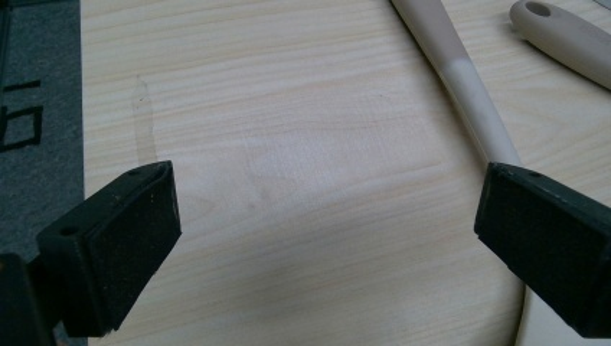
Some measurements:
How far is the point at (x=265, y=330) from where the picture was taken? Answer in mm. Return JSON.
Answer:
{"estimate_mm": 131}
From the camera, how far is the point at (x=141, y=313)? Answer in mm. Return JSON.
Answer:
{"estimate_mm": 132}
The point at (x=422, y=198) is how far from the camera? Answer in mm. Return JSON.
Answer:
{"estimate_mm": 151}
The point at (x=141, y=313) and the point at (x=265, y=330): distance? Answer in mm. Return JSON.
Answer:
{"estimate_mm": 53}
